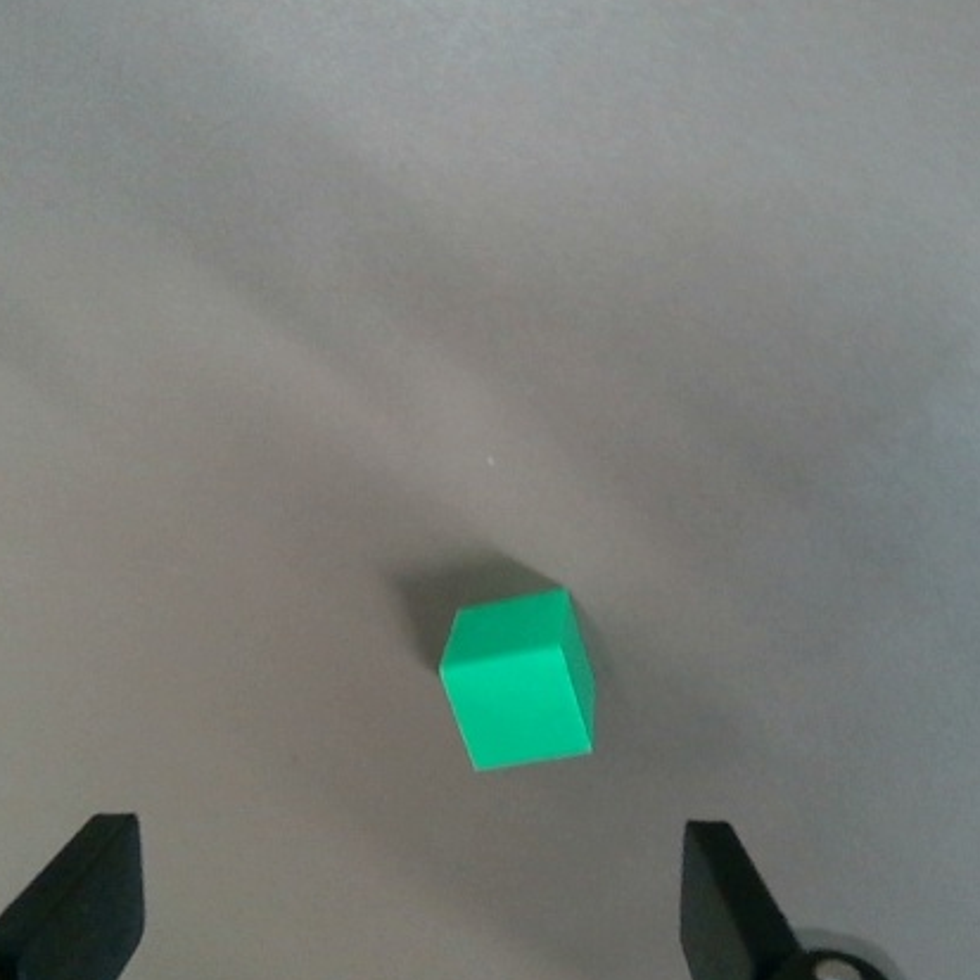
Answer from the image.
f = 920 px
sideways and up-down TCP shift to the green cube	right 0.02 m and up 0.02 m
approach-axis distance from the fingertips to the green cube	0.08 m
